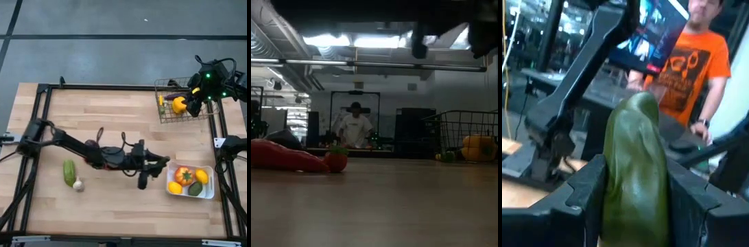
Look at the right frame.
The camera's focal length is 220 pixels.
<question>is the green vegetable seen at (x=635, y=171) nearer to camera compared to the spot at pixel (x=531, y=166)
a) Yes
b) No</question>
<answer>a)</answer>
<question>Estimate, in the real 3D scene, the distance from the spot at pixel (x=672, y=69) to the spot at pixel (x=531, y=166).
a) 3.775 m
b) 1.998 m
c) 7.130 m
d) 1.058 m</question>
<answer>d)</answer>
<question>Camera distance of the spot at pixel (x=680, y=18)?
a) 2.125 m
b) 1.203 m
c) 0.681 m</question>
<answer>b)</answer>
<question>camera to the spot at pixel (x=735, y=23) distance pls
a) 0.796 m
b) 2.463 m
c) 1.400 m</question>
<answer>b)</answer>
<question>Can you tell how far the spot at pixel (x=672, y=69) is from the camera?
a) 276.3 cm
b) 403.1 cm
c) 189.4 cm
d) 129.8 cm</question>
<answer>d)</answer>
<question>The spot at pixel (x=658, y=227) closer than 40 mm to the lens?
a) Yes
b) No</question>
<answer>b)</answer>
